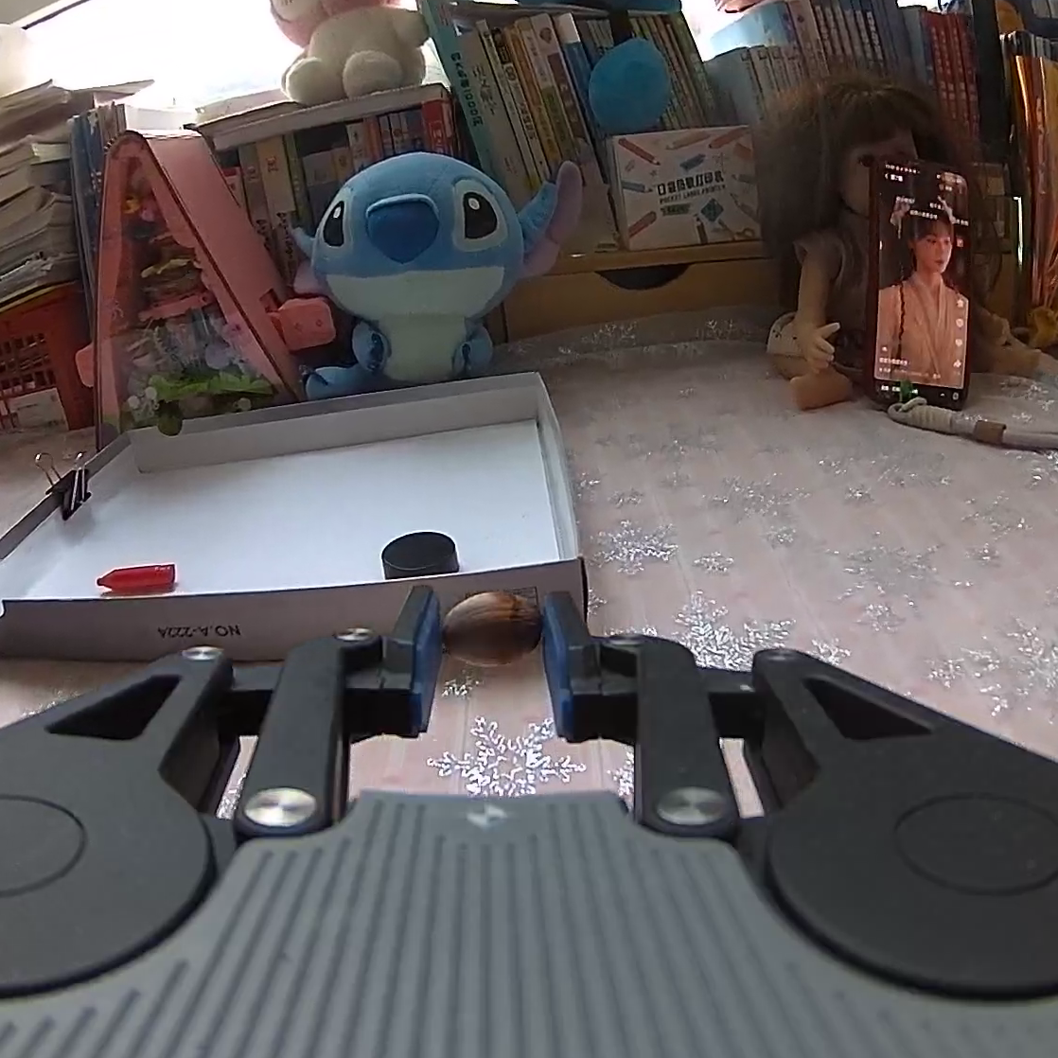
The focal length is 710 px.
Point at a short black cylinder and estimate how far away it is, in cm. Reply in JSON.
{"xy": [411, 556], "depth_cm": 30.5}
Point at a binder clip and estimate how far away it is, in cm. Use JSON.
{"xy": [69, 487], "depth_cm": 38.7}
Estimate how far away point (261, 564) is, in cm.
33.8
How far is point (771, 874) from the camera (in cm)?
4.6
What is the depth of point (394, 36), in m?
0.572
